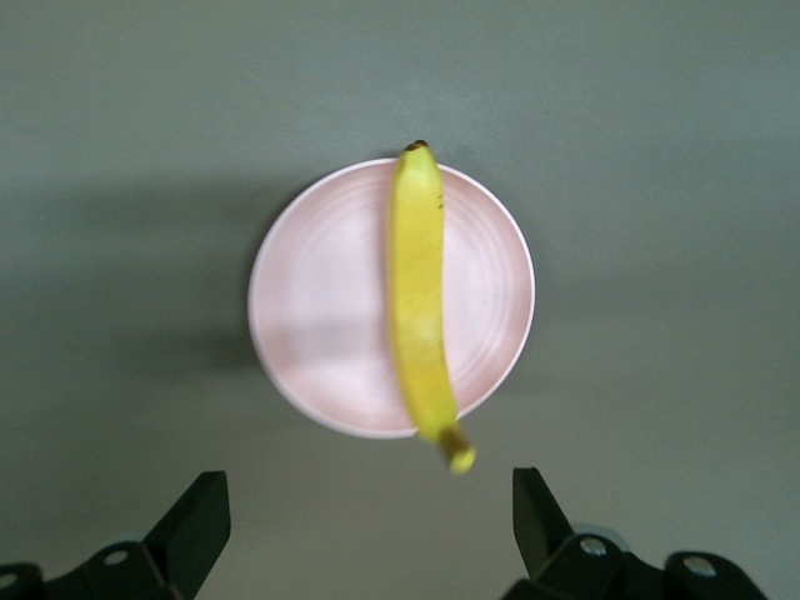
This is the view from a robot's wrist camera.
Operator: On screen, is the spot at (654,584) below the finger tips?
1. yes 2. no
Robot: 1.
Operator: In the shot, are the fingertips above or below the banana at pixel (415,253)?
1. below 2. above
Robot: 1.
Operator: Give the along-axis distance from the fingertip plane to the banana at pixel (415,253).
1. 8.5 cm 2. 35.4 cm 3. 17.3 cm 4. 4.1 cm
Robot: 3.
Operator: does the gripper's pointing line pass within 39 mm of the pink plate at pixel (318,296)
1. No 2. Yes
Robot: 1.
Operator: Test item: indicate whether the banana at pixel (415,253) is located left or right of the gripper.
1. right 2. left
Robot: 1.
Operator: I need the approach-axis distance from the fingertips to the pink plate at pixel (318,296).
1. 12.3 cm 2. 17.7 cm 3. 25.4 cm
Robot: 2.
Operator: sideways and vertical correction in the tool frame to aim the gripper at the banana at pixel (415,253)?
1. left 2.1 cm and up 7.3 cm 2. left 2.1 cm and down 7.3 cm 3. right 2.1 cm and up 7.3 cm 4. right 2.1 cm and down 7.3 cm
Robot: 3.
